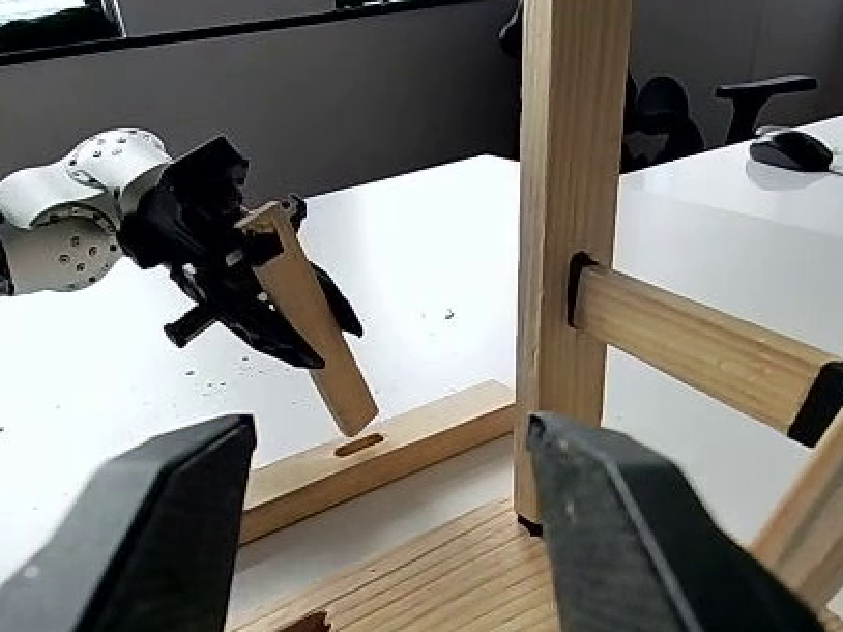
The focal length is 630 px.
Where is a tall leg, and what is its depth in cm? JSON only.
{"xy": [578, 27], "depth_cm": 20.8}
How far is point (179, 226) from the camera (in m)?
0.323
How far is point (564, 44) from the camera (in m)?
0.209
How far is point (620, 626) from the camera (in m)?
0.069
